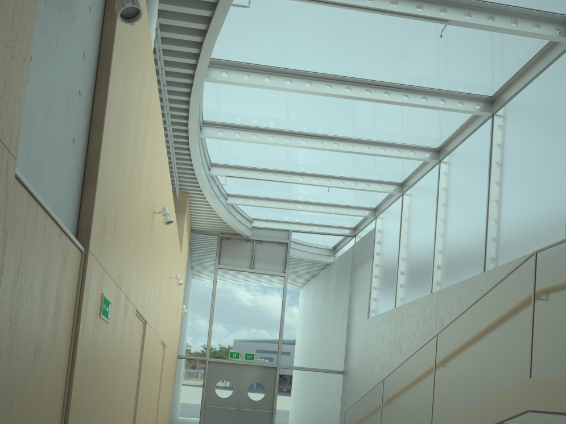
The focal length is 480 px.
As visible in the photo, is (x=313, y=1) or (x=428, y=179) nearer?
(x=313, y=1)

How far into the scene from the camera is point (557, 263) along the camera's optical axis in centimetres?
360

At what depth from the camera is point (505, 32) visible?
6.61m

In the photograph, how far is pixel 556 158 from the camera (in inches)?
254

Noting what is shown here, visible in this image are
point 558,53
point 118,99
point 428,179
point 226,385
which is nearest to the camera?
point 118,99

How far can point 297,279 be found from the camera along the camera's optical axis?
13930 millimetres

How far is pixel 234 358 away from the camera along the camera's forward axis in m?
12.8

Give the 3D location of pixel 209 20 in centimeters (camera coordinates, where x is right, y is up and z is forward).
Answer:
(-82, 202, 621)

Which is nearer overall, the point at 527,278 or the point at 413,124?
the point at 527,278

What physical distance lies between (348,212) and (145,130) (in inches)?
356

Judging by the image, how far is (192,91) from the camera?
7.32 metres

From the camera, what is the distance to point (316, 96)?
8413mm

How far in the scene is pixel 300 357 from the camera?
13148 mm

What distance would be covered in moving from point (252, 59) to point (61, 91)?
17.8 feet

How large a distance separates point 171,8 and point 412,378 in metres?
4.85

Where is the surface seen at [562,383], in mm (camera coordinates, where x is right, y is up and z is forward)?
(1948, -1147, 3157)

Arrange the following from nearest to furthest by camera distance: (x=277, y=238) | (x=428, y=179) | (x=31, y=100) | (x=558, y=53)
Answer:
(x=31, y=100), (x=558, y=53), (x=428, y=179), (x=277, y=238)

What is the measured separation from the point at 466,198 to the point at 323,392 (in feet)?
23.1

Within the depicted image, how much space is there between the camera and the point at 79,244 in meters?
2.55

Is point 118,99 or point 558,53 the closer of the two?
point 118,99

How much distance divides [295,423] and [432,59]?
936cm

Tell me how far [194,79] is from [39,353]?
218 inches

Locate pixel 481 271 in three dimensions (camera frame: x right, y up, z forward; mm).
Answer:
(3050, -893, 7469)
